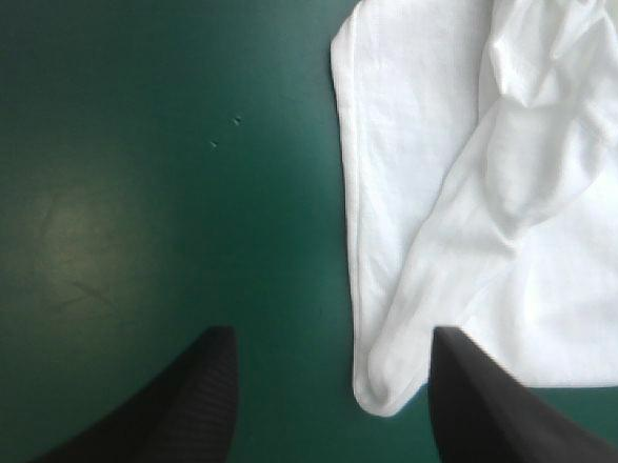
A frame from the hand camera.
The teal-green cover at pixel (127, 210) sideways from the fingers: how far (centimetres)?
Answer: Left by 8.6cm
Approach-axis distance from fingertips to the teal-green cover at pixel (127, 210), please. Give it in centimetres.
Answer: 10.7cm
